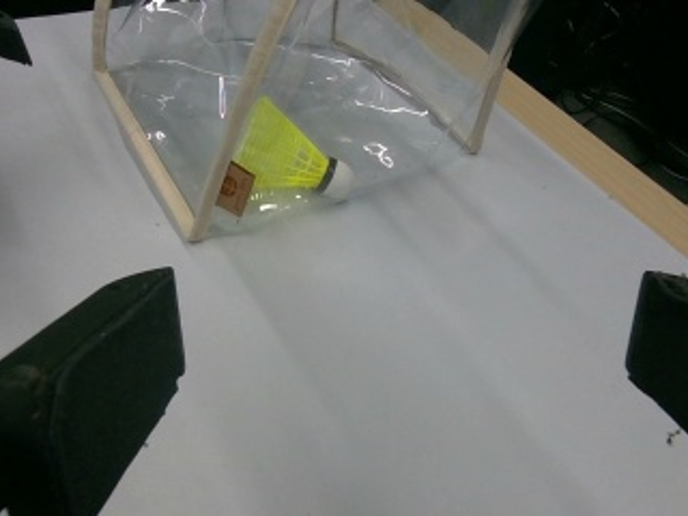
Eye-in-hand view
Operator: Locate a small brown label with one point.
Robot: <235, 188>
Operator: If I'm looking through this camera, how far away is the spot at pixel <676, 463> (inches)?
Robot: 9.7 in
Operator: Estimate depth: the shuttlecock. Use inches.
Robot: 12.0 in
